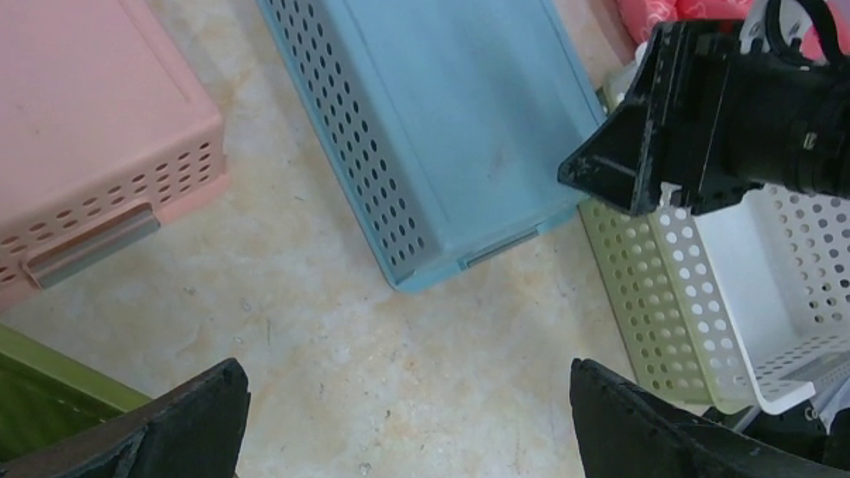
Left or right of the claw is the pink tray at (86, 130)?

Left.

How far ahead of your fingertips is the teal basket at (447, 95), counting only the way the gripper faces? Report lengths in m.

0.275 m.

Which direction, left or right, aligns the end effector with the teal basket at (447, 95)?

Right.

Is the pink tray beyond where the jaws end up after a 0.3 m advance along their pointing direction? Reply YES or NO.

NO.

